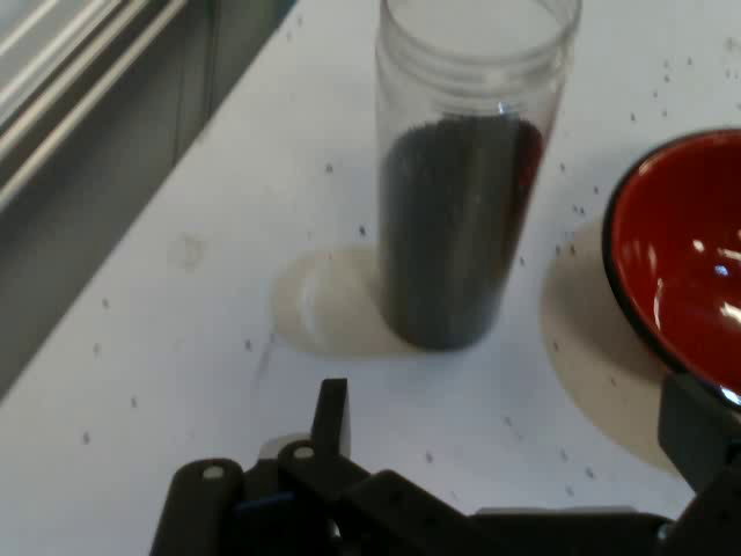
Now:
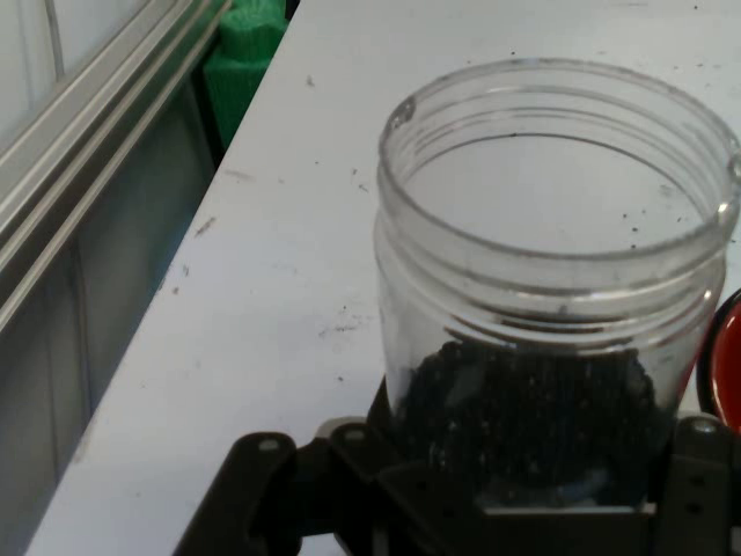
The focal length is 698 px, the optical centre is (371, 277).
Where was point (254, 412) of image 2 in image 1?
[323, 142]
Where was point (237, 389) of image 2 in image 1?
[316, 123]
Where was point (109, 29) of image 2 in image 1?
out of view
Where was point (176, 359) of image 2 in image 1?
[278, 90]
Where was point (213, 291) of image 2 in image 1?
[316, 44]
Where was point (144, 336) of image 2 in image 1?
[259, 66]
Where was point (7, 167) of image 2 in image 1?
out of view
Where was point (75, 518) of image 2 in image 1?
[193, 176]
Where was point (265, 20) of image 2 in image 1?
out of view
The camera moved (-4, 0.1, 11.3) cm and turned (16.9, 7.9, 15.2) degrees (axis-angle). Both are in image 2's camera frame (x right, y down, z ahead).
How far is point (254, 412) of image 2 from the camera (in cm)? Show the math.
Same point in image 1: (323, 142)
Lens distortion: small
Without the rotation = (323, 142) rotated by (-16.9, -7.9, -15.2) degrees = (219, 378)
Parallax in x = 219 - 254 = -35 px
Pixels from centre = 219 - 371 = -152 px
Depth = (focal length · move right - pixels from centre · move ahead) / parallax = (698 · (-4) - (-152) · 11.3) / (-35) = (-2792 - (-1717.6)) / (-35) = -1074.4 / (-35) = 30.7 cm
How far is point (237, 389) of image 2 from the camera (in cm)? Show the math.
Same point in image 1: (316, 123)
Lens distortion: small
Without the rotation = (316, 123) rotated by (-16.9, -7.9, -15.2) degrees = (208, 361)
Parallax in x = 208 - 237 = -29 px
Pixels from centre = 208 - 371 = -163 px
Depth = (focal length · move right - pixels from centre · move ahead) / parallax = (698 · (-4) - (-163) · 11.3) / (-29) = (-2792 - (-1841.9)) / (-29) = -950.1 / (-29) = 32.8 cm
